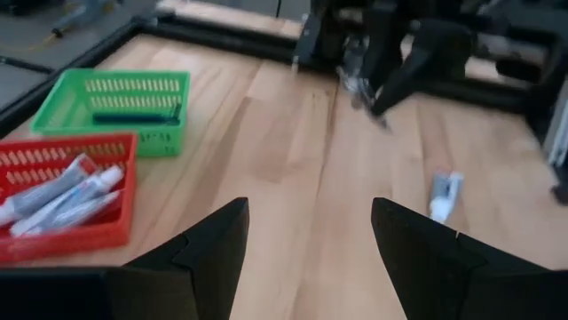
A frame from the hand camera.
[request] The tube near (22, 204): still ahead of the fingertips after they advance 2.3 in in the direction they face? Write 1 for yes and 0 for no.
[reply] 1
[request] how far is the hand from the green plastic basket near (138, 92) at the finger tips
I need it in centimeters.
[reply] 36.7 cm
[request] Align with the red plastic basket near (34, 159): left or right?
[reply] left
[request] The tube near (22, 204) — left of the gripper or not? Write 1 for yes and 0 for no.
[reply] 1
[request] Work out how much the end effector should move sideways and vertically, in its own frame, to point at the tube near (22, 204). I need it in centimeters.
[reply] 26.3 cm to the left, 7.5 cm down
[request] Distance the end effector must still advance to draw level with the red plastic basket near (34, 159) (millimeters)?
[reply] 178 mm
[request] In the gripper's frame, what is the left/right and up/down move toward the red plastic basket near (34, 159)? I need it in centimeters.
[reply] 27.0 cm to the left, 4.1 cm down
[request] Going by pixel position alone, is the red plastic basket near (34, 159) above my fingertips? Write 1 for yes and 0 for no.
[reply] 1
